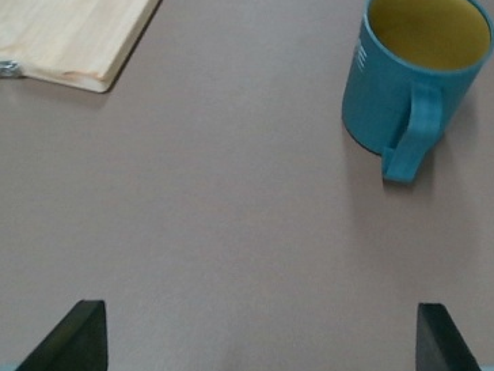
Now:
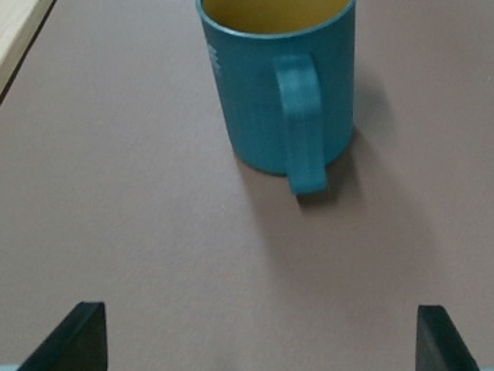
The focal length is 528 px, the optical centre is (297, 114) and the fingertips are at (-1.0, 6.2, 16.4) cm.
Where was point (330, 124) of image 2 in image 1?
[434, 138]
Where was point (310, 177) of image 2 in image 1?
[403, 172]
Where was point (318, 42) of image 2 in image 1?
[450, 81]
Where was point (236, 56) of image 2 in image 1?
[382, 68]
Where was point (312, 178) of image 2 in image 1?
[405, 173]
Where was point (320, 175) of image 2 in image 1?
[412, 174]
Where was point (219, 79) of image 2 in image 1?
[357, 71]
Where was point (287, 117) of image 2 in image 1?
[409, 131]
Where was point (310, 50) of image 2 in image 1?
[441, 85]
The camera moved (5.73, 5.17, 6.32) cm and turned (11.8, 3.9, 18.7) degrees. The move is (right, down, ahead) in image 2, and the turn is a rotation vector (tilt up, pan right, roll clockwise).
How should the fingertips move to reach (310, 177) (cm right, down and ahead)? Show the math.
Match in image 1: (403, 172)
Lens distortion: small
Without the rotation = (403, 172) rotated by (-11.8, -3.9, -18.7) degrees = (401, 250)
Shift in x = 401 - 310 = 91 px
Pixels from centre = 401 - 297 = 104 px
Depth = (focal length * move right - pixels from centre * move ahead) / shift = (528 * 5.73 - 104 * 6.32) / 91 = (3025.44 - 657.28) / 91 = 2368.16 / 91 = 26.0 cm
Right of the camera = (x - centre x) * depth / focal length = (310 - 297) * 26.0 / 528 = 0.6 cm
Down from the camera = (y - centre y) * depth / focal length = (177 - 114) * 26.0 / 528 = 3.1 cm
From the fingertips = (right, down, depth) - fingertips = (0.6, 3.1, 26.0) - (-1.0, 6.2, 16.4) = (1.6, -3.1, 9.6) cm
Between the fingers? no
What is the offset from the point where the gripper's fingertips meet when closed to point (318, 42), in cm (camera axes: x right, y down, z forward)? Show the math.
Match in image 1: (450, 81)
Lens distortion: small
Without the rotation = (450, 81) rotated by (-11.8, -3.9, -18.7) degrees = (411, 147)
Shift in y = 147 - 42 = 105 px
Pixels from centre = 147 - 114 = 33 px
Depth = (focal length * move down - pixels from centre * move ahead) / shift = (528 * 5.17 - 33 * 6.32) / 105 = (2729.76 - 208.56) / 105 = 2521.2 / 105 = 24.0 cm
Right of the camera = (x - centre x) * depth / focal length = (318 - 297) * 24.0 / 528 = 1.0 cm
Down from the camera = (y - centre y) * depth / focal length = (42 - 114) * 24.0 / 528 = -3.3 cm
From the fingertips = (right, down, depth) - fingertips = (1.0, -3.3, 24.0) - (-1.0, 6.2, 16.4) = (2.0, -9.5, 7.6) cm
Between the fingers? no
